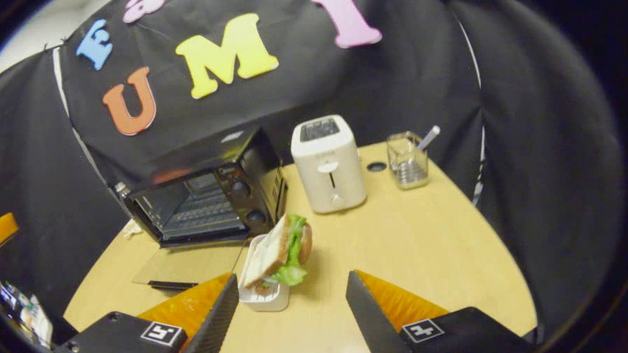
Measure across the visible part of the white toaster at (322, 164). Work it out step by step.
True size: about 12.1 cm
Opposite edges: (298, 171), (358, 156)
Size in pixels = sqrt((358 - 298)^2 + (171 - 156)^2) = 62 px
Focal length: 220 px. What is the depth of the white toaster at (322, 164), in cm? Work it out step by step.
Distance = focal length * true size / size in pixels = 220 * 12.1 / 62 = 42.9 cm
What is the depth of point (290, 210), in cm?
53.7
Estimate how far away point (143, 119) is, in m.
0.84
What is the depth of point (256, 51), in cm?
65.4
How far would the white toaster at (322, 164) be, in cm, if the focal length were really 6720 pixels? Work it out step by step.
Distance = focal length * true size / size in pixels = 6720 * 12.1 / 62 = 1311.5 cm
